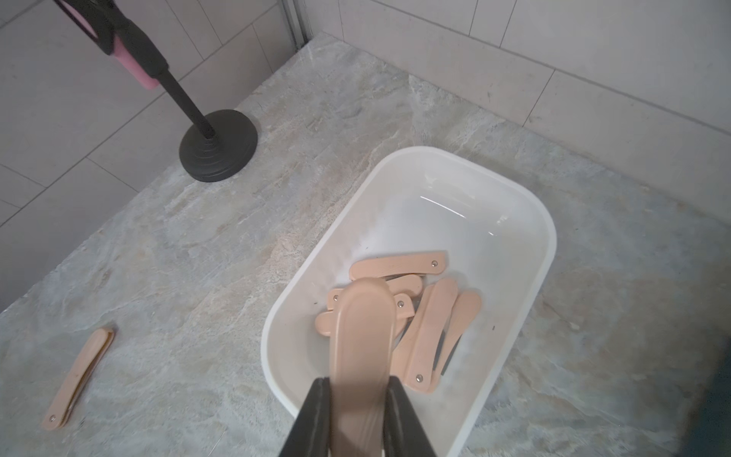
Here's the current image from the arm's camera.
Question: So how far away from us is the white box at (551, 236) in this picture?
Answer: About 213 mm.

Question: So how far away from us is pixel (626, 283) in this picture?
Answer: About 244 mm.

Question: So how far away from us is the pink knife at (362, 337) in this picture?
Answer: About 93 mm.

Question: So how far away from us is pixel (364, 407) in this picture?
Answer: About 88 mm.

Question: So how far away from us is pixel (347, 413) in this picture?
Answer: About 89 mm.

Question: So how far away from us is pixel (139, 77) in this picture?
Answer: About 291 mm.

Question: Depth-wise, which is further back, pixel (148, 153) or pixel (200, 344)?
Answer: Pixel (148, 153), it's more distant.

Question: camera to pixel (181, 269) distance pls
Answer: The depth is 327 mm.

